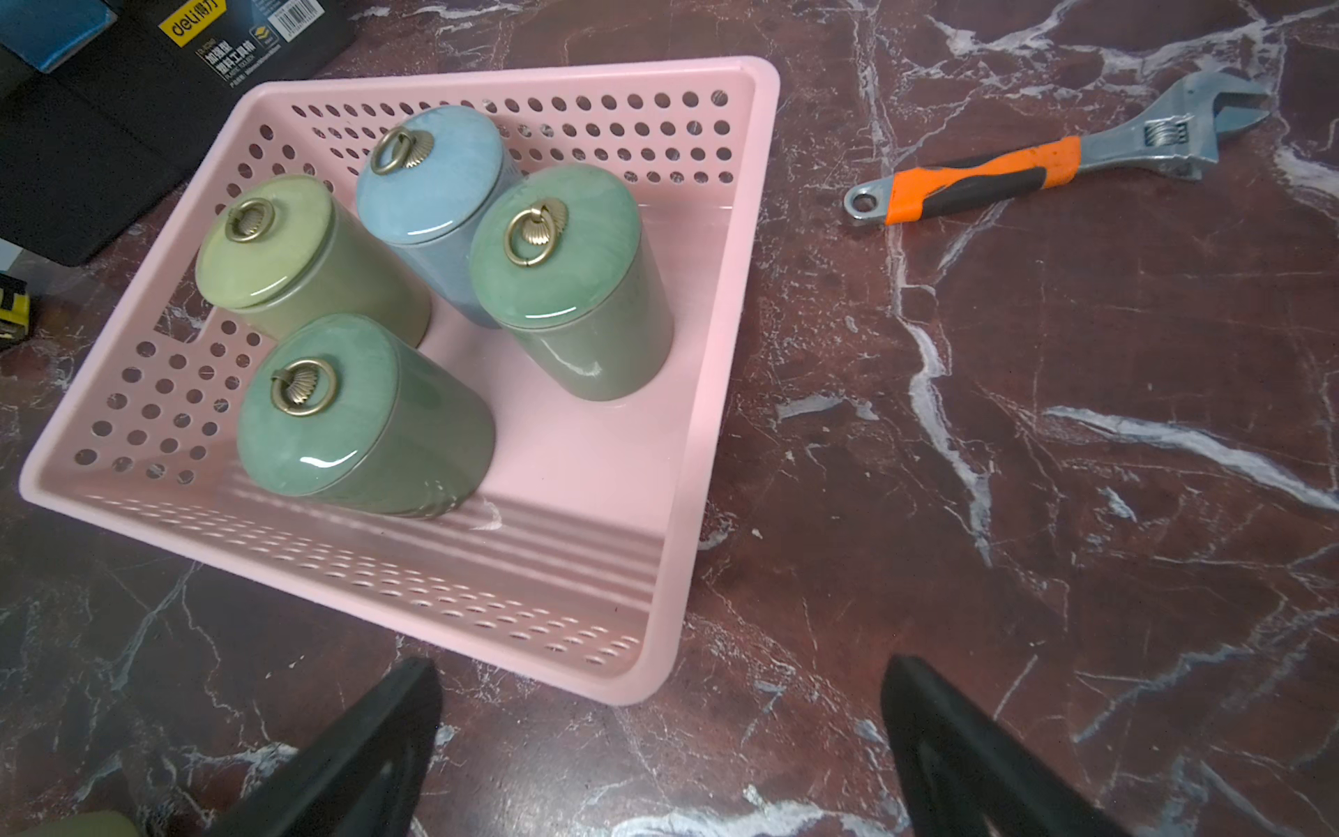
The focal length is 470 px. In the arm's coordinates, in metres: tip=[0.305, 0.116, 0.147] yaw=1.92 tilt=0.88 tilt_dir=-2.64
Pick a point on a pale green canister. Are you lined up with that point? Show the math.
Pale green canister: at (365, 431)
Going straight down, the gripper lands at: (715, 650)
Gap right in the image ~ -0.134 m
Gap up in the image ~ 0.077 m
Image right, in the arm's axes = (cos(yaw), sin(yaw)) = (cos(1.92), sin(1.92)) = (-0.342, 0.940)
Image up, in the arm's axes = (-sin(yaw), cos(yaw)) = (-0.940, -0.342)
Move = gap right * image right + gap up * image up = -0.134 * (-0.342, 0.940) + 0.077 * (-0.940, -0.342) = (-0.027, -0.152) m
Goal = tip + move = (0.305, 0.116) + (-0.027, -0.152) = (0.278, -0.036) m
Length of the move = sqrt((-0.027)**2 + (-0.152)**2) = 0.154 m
Lined up (within 0.02 m)? 0.154 >= 0.02, so no
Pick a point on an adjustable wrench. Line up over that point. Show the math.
Adjustable wrench: at (1206, 109)
Going straight down, the gripper lands at: (715, 650)
Gap right in the image ~ 0.260 m
Gap up in the image ~ 0.234 m
Image right, in the arm's axes = (cos(yaw), sin(yaw)) = (cos(1.92), sin(1.92)) = (-0.342, 0.940)
Image up, in the arm's axes = (-sin(yaw), cos(yaw)) = (-0.940, -0.342)
Move = gap right * image right + gap up * image up = 0.260 * (-0.342, 0.940) + 0.234 * (-0.940, -0.342) = (-0.309, 0.164) m
Goal = tip + move = (0.305, 0.116) + (-0.309, 0.164) = (-0.004, 0.280) m
Length of the move = sqrt((-0.309)**2 + 0.164**2) = 0.350 m
Already lined up (within 0.02 m)? 0.350 >= 0.02, so no
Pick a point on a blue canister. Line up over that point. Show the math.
Blue canister: at (439, 169)
Going straight down, the gripper lands at: (715, 650)
Gap right in the image ~ -0.114 m
Gap up in the image ~ 0.194 m
Image right, in the arm's axes = (cos(yaw), sin(yaw)) = (cos(1.92), sin(1.92)) = (-0.342, 0.940)
Image up, in the arm's axes = (-sin(yaw), cos(yaw)) = (-0.940, -0.342)
Move = gap right * image right + gap up * image up = -0.114 * (-0.342, 0.940) + 0.194 * (-0.940, -0.342) = (-0.143, -0.174) m
Goal = tip + move = (0.305, 0.116) + (-0.143, -0.174) = (0.162, -0.058) m
Length of the move = sqrt((-0.143)**2 + (-0.174)**2) = 0.225 m
Already lined up (within 0.02 m)? 0.225 >= 0.02, so no
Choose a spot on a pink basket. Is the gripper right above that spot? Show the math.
Pink basket: at (541, 579)
Going straight down, the gripper lands at: (715, 650)
Gap right in the image ~ -0.089 m
Gap up in the image ~ 0.029 m
Image right, in the arm's axes = (cos(yaw), sin(yaw)) = (cos(1.92), sin(1.92)) = (-0.342, 0.940)
Image up, in the arm's axes = (-sin(yaw), cos(yaw)) = (-0.940, -0.342)
Move = gap right * image right + gap up * image up = -0.089 * (-0.342, 0.940) + 0.029 * (-0.940, -0.342) = (0.003, -0.094) m
Goal = tip + move = (0.305, 0.116) + (0.003, -0.094) = (0.308, 0.022) m
Length of the move = sqrt(0.003**2 + (-0.094)**2) = 0.094 m
Lined up (within 0.02 m)? 0.094 >= 0.02, so no
